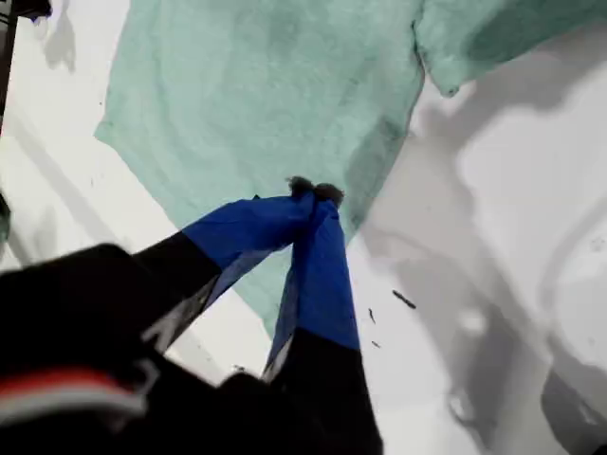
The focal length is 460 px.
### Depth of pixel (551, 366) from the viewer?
9.3 inches

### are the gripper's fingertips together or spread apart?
together, pretty much closed

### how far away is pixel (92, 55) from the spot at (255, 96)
8.1 inches

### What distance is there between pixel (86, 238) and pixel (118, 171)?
3.7 inches

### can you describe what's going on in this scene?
a gripper with blue-wrapped fingers is reaching in over a white surface with light green fabric lying on it. there are a few small dark bits scattered nearby, and shadows fall across the right side.

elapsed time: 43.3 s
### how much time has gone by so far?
43.3 s

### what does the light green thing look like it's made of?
soft fabric

